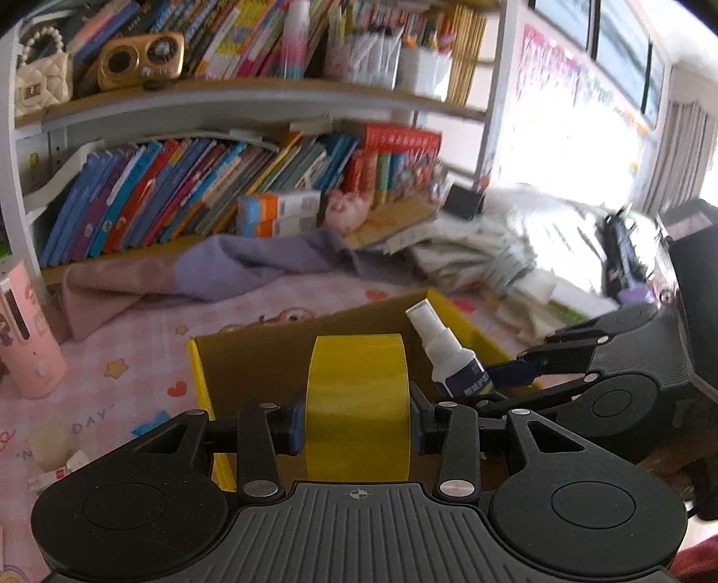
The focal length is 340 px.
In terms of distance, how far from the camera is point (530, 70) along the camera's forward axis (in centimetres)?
93.4

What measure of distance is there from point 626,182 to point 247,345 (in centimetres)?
283.1

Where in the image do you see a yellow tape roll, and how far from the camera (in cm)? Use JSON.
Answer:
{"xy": [359, 404], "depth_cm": 11.4}

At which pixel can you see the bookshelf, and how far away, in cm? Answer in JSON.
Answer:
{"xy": [216, 193], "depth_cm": 54.5}

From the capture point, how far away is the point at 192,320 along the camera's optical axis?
0.433m

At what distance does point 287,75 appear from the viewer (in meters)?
0.456

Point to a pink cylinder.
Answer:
(27, 332)

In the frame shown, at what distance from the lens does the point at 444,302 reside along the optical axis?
32.2 cm

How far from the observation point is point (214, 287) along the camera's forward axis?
0.468 m

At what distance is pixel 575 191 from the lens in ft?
4.837

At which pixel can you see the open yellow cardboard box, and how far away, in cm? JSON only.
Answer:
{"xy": [199, 381], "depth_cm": 20.4}

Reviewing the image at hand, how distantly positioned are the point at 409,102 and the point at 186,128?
47.8cm

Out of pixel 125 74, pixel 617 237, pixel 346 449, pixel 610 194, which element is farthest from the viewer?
pixel 610 194

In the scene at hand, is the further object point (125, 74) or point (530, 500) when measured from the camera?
point (125, 74)

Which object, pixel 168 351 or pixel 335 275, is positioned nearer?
pixel 168 351

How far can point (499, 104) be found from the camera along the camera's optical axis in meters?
0.611

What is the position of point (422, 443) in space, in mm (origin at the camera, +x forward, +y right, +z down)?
(97, 19, 42)

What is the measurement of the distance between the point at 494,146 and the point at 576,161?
1.134 m

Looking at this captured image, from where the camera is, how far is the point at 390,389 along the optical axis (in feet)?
0.387

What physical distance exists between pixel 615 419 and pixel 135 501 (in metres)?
0.145

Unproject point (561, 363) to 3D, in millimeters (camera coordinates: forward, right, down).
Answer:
(179, 123, 33)

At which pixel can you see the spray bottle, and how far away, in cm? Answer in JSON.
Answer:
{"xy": [448, 354], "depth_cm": 20.1}
